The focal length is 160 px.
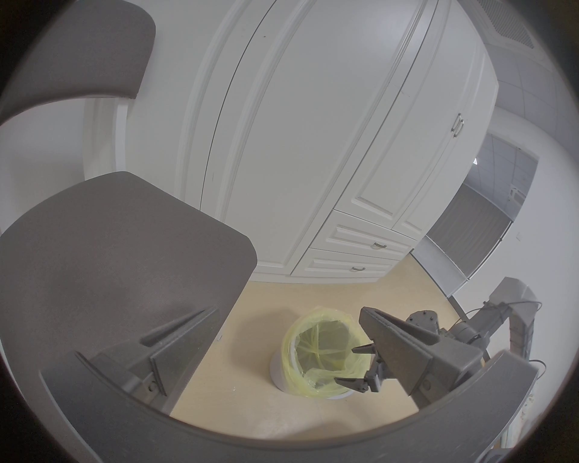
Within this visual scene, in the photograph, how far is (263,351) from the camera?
463 millimetres

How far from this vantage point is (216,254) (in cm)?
18.7

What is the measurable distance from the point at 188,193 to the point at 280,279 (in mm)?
536

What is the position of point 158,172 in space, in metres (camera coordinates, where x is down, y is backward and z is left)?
(-0.149, -0.306, 0.328)

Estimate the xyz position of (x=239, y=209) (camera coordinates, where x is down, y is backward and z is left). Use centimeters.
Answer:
(-6.5, -43.8, 14.2)

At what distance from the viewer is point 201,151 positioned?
0.31 metres

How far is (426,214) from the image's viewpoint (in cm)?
69.5

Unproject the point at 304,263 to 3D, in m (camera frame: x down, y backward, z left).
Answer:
(0.139, -0.676, -0.068)

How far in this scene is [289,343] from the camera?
0.31m

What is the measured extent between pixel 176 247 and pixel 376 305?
3.663 ft

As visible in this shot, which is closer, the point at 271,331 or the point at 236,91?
the point at 236,91

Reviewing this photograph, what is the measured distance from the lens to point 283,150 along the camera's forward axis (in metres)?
0.36

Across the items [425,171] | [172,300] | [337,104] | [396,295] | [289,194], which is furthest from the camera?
[396,295]

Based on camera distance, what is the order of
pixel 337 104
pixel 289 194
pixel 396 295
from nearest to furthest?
pixel 337 104
pixel 289 194
pixel 396 295

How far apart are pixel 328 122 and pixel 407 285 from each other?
164.5cm

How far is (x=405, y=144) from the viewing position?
40.9cm

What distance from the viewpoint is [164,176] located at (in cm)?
31.7

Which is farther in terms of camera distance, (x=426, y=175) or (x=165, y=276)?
(x=426, y=175)

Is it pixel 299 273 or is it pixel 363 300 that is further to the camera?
pixel 363 300

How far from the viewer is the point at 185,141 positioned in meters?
0.28

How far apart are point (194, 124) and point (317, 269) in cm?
70.9

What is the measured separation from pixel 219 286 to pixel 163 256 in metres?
0.07

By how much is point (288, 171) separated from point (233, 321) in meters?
0.54
